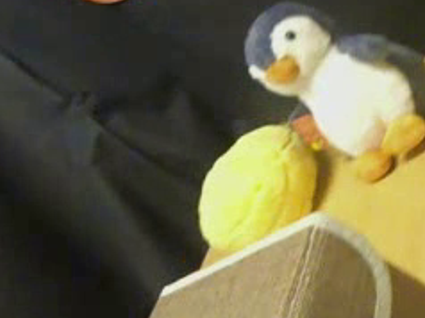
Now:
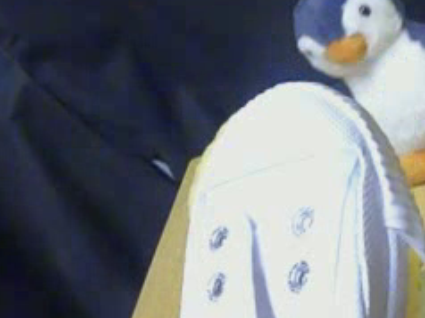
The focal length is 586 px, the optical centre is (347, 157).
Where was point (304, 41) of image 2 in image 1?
[252, 69]
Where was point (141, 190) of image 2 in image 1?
hidden
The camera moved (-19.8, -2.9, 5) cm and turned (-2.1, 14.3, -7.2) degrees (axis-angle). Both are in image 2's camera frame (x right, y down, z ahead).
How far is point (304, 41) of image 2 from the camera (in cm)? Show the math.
In image 1: (252, 69)
Lens distortion: too large to triangulate
Depth by eye: about 52.4 cm
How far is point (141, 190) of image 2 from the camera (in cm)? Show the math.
In image 1: hidden, so can't triangulate
Depth by eye: about 108.0 cm
